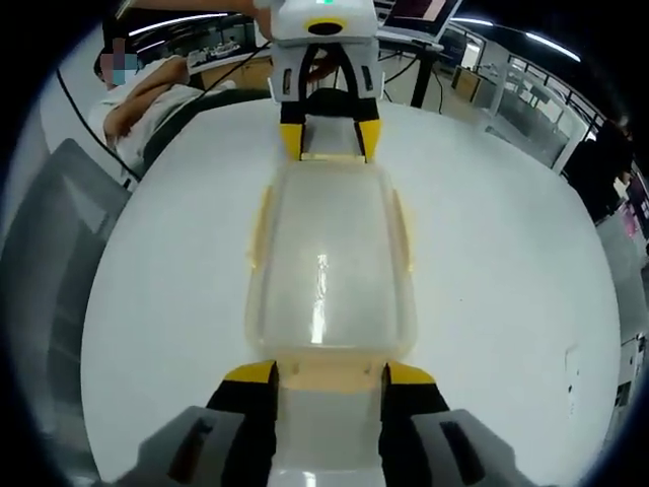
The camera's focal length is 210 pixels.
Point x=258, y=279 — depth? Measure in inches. 5.9 in
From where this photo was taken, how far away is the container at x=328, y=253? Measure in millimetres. 156 mm
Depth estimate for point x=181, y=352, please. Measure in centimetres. 12.1 cm
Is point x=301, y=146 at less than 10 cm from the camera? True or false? false
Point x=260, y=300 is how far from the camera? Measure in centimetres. 14.1 cm
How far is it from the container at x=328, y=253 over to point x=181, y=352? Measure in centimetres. 13.6 cm
